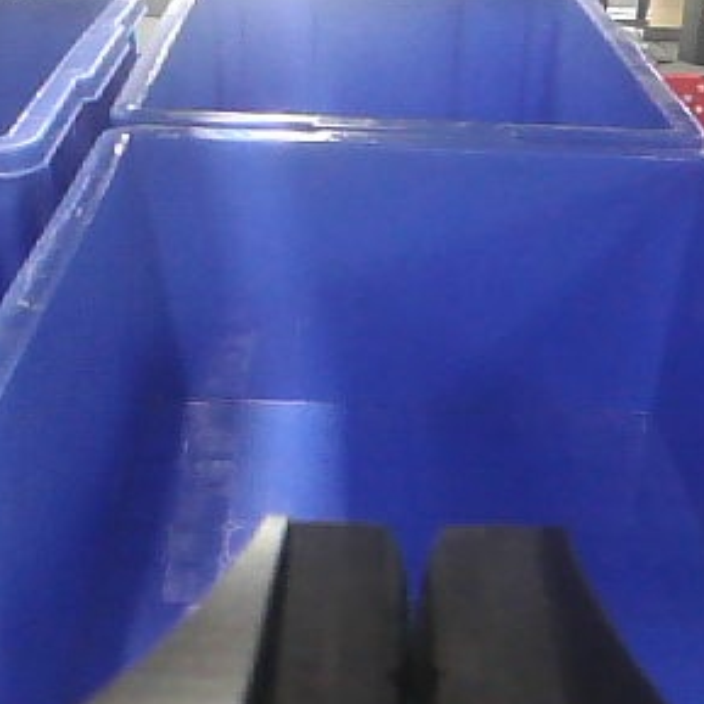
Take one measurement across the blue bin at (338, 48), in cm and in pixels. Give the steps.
Actual size ≈ 34.4 cm
Edge pixels: (147, 41), (646, 61)
Size in pixels = √((646 − 147)² + (61 − 41)²) = 499 px
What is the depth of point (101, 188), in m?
0.578
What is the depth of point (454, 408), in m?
0.717
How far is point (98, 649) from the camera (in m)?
0.511
